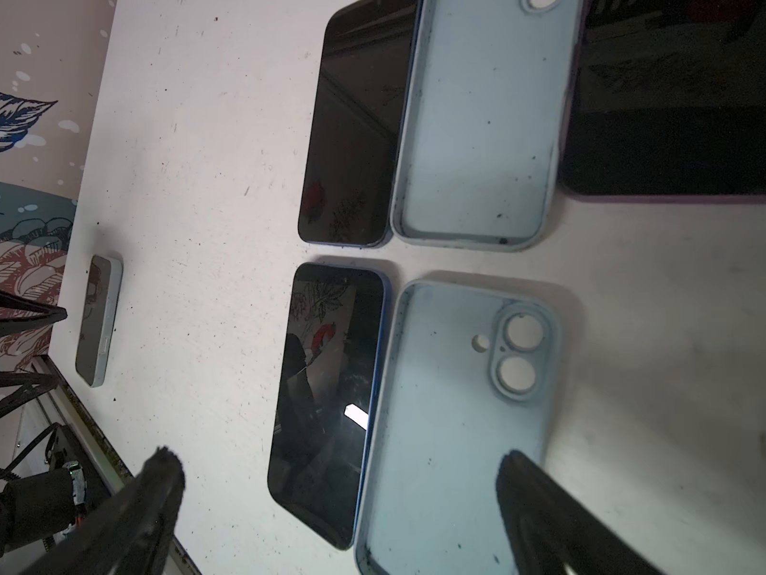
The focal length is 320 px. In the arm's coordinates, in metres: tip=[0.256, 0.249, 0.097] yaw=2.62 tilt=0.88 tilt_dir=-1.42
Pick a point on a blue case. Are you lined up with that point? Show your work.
Blue case: pixel (453, 420)
Where the gripper would land if lowered vertically: (439, 416)
Gap right in the image ≈ 0.006 m
Gap up in the image ≈ -0.001 m
Image right, in the arm's axes = (cos(yaw), sin(yaw)) = (cos(2.62), sin(2.62)) = (-0.867, 0.498)
Image up, in the arm's axes = (-sin(yaw), cos(yaw)) = (-0.498, -0.867)
Move = gap right × image right + gap up × image up = 0.006 × (-0.867, 0.498) + (-0.001) × (-0.498, -0.867) = (-0.005, 0.004) m
New position = tip + move = (0.256, 0.249) + (-0.005, 0.004) = (0.251, 0.253) m
Length of the move = √((-0.005)² + 0.004²) = 0.006 m
Lined up (within 0.02 m)? 0.006 < 0.02, so yes
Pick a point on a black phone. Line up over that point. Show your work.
Black phone: pixel (366, 51)
Where the gripper would land if lowered vertically: (439, 416)
Gap right in the image ≈ -0.027 m
Gap up in the image ≈ 0.200 m
Image right, in the arm's axes = (cos(yaw), sin(yaw)) = (cos(2.62), sin(2.62)) = (-0.867, 0.498)
Image up, in the arm's axes = (-sin(yaw), cos(yaw)) = (-0.498, -0.867)
Move = gap right × image right + gap up × image up = -0.027 × (-0.867, 0.498) + 0.200 × (-0.498, -0.867) = (-0.076, -0.187) m
New position = tip + move = (0.256, 0.249) + (-0.076, -0.187) = (0.180, 0.062) m
Length of the move = √((-0.076)² + (-0.187)²) = 0.202 m
Lined up to begin with (within 0.02 m)? 0.202 ≥ 0.02, so no
